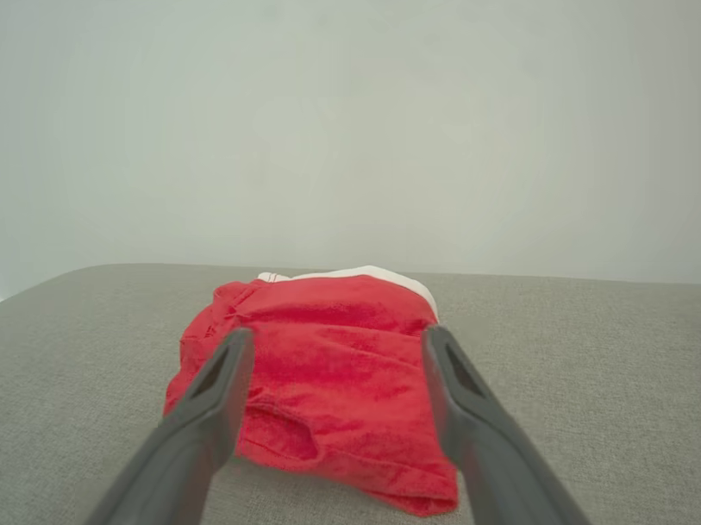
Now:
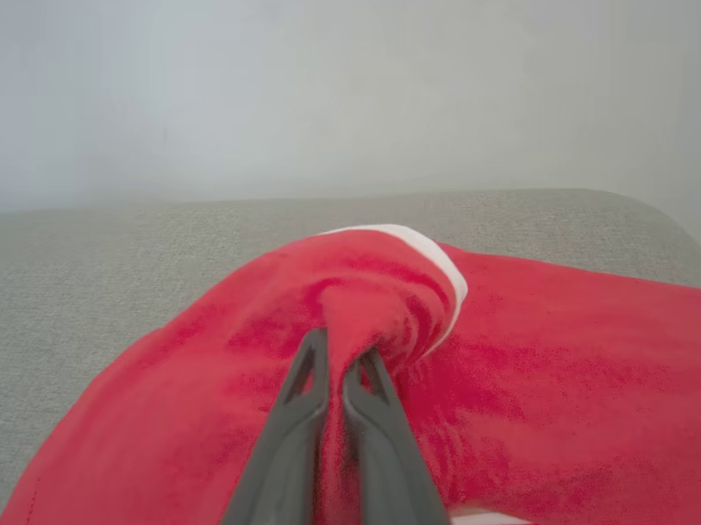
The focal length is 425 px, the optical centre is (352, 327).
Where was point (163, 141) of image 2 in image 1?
[440, 219]
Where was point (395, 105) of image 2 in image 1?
[645, 204]
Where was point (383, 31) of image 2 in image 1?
[648, 151]
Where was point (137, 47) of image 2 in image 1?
[449, 152]
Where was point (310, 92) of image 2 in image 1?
[575, 190]
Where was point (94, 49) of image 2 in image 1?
[415, 151]
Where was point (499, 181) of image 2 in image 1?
out of view
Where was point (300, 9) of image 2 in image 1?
[585, 133]
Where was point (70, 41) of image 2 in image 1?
[400, 145]
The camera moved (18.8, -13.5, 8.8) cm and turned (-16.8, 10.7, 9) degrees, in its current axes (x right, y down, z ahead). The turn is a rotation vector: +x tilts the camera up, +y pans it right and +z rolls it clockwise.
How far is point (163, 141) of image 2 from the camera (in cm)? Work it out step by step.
In image 1: (440, 219)
Lens distortion: small
Without the rotation = (440, 219) rotated by (16.8, -10.7, -9) degrees = (335, 67)
Disparity in x = 335 - 163 = 172 px
Pixels from centre = 335 - 352 = -17 px
Depth = (focal length · move right - pixels from centre · move ahead) / disparity = (425 · 18.8 - (-17) · 8.8) / 172 = (7990 - (-149.6)) / 172 = 8139.6 / 172 = 47.3 cm
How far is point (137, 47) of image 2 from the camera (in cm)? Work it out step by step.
In image 1: (449, 152)
Lens distortion: small
Without the rotation = (449, 152) rotated by (16.8, -10.7, -9) degrees = (334, -23)
Disparity in x = 334 - 137 = 197 px
Pixels from centre = 334 - 352 = -18 px
Depth = (focal length · move right - pixels from centre · move ahead) / disparity = (425 · 18.8 - (-18) · 8.8) / 197 = (7990 - (-158.4)) / 197 = 8148.4 / 197 = 41.4 cm
